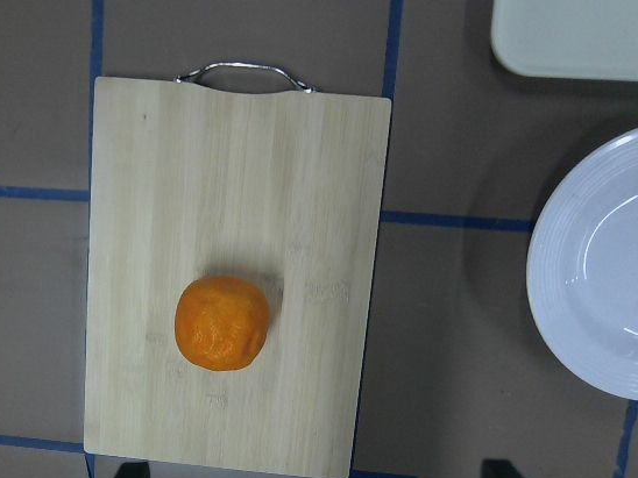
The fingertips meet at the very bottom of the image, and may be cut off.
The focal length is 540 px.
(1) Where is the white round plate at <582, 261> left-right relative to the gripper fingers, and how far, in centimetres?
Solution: Should be 22.4 centimetres to the right.
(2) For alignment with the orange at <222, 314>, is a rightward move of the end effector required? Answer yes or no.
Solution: No.
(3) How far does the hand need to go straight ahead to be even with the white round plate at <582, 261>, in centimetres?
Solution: 25.0 centimetres forward.
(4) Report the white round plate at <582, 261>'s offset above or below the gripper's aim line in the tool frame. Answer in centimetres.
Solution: It's 4.6 centimetres up in the gripper's frame.
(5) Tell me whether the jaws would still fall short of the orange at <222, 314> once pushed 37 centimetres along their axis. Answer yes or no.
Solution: No.
